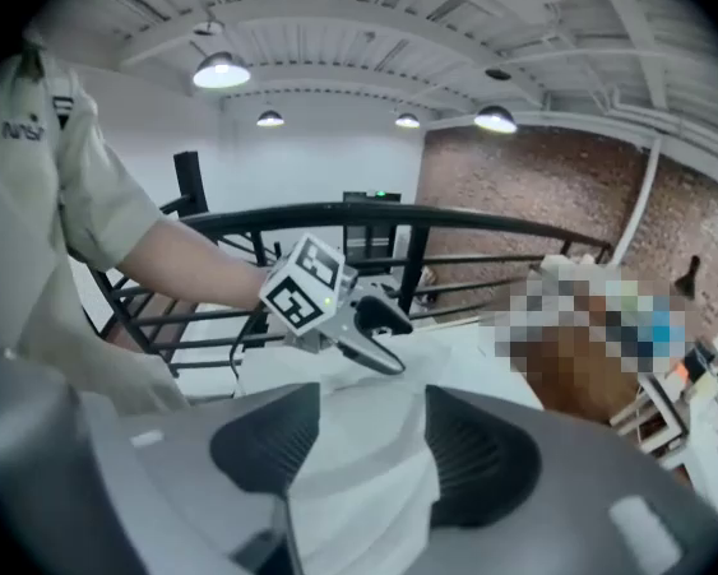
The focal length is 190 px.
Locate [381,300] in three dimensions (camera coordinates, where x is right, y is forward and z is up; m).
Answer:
(0.032, 0.266, -0.018)

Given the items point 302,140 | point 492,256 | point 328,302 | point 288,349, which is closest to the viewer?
point 328,302

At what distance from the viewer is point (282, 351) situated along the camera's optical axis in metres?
0.377

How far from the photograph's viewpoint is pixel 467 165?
3.484m

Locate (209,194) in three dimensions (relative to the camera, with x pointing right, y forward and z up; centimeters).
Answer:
(-395.3, 409.2, 245.0)

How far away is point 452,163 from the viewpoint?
3921 millimetres

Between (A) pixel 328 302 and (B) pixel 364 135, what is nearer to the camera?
(A) pixel 328 302

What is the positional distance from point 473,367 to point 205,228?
790mm

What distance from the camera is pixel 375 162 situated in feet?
15.854

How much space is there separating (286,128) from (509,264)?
5.822 metres

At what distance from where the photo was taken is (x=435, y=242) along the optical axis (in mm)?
5095

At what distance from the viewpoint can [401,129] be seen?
4.432m

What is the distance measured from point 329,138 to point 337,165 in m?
0.728

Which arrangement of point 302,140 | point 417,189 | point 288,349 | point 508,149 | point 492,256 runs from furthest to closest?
point 417,189, point 302,140, point 508,149, point 492,256, point 288,349

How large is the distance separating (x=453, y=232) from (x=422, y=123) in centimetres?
340.9

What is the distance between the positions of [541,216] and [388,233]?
4919 millimetres

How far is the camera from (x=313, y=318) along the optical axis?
187mm

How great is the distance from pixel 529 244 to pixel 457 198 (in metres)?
2.105

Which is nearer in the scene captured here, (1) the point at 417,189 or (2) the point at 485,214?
(2) the point at 485,214

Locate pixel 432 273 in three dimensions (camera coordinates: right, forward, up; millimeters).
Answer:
(2044, 5043, 398)

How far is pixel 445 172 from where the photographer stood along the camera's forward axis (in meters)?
4.192

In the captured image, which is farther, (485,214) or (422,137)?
(422,137)

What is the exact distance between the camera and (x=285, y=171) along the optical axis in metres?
4.396
